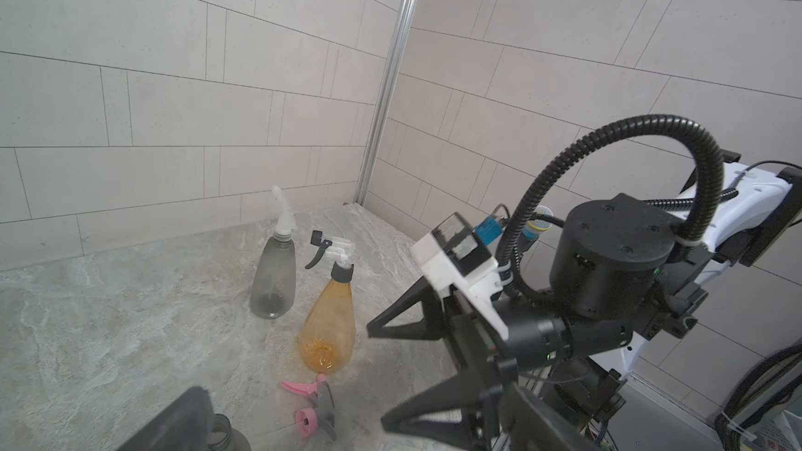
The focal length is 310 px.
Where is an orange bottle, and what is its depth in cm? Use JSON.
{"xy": [327, 336], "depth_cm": 48.3}
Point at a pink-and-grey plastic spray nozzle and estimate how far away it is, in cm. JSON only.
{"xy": [314, 417], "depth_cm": 42.2}
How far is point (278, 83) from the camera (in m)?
0.725
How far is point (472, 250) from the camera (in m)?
0.224
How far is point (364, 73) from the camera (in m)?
0.879
